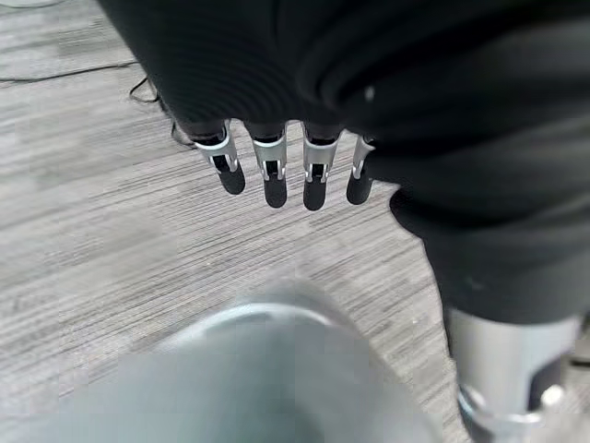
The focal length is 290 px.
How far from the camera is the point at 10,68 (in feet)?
2.017

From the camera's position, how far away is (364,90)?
0.061 m

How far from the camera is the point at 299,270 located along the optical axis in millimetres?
647

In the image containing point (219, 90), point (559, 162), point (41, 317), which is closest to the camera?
point (559, 162)

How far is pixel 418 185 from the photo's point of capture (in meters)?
0.069

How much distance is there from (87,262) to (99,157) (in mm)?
227

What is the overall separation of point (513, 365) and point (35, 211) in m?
0.782

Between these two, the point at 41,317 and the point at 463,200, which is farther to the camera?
the point at 41,317

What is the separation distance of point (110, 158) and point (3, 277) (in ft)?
0.997

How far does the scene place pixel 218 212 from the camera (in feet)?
2.108

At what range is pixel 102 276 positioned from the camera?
58.3cm

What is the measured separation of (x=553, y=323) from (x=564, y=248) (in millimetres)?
30

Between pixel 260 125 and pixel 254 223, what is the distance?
547 mm

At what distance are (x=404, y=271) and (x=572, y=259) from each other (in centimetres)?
66.8

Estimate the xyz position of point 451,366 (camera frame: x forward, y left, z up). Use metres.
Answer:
(0.681, -0.352, -0.302)

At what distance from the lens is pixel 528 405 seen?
109mm

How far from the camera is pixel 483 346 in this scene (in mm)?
99

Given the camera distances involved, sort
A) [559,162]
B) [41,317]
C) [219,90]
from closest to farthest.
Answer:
[559,162] < [219,90] < [41,317]

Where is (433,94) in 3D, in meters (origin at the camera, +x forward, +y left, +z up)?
(0.056, -0.025, 0.028)

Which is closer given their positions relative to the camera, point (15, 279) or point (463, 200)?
point (463, 200)

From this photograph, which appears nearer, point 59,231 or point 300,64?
point 300,64

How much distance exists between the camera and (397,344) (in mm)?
657

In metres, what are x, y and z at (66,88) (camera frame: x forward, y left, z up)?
(0.634, 0.518, 0.332)
